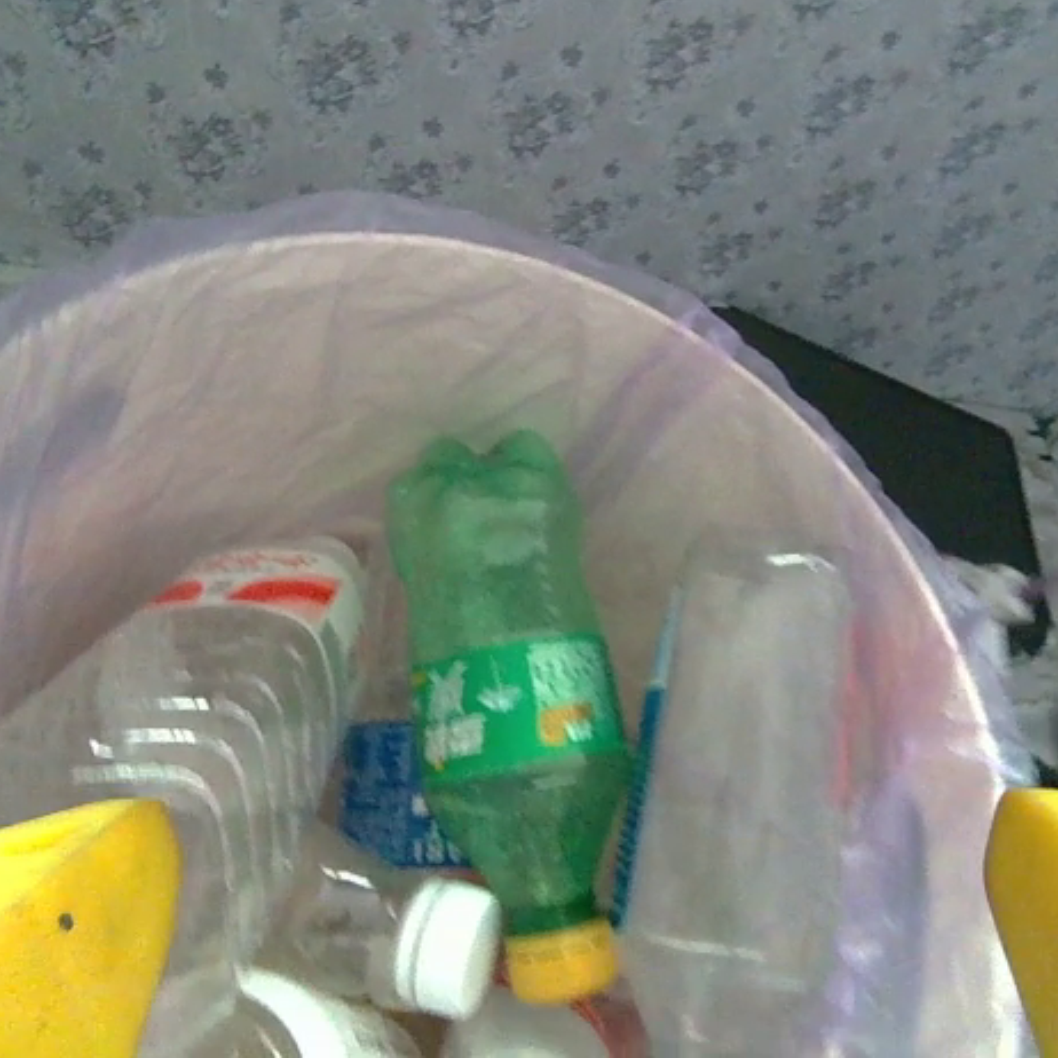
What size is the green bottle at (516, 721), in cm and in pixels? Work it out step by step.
Actual size ~ 16.0 cm
Endpoints: (465, 446), (568, 999)
Size in the image = sqrt((568 - 465)**2 + (999 - 446)**2) = 563 px
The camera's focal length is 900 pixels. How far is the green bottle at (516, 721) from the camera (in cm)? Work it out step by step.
Distance from the camera = focal length * actual size / size in the image = 900 * 16.0 / 563 = 25.6 cm
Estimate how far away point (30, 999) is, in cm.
7.0
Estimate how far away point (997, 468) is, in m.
0.712
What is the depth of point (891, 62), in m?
0.525
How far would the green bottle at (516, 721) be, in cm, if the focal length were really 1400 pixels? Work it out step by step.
Distance from the camera = focal length * actual size / size in the image = 1400 * 16.0 / 563 = 39.8 cm
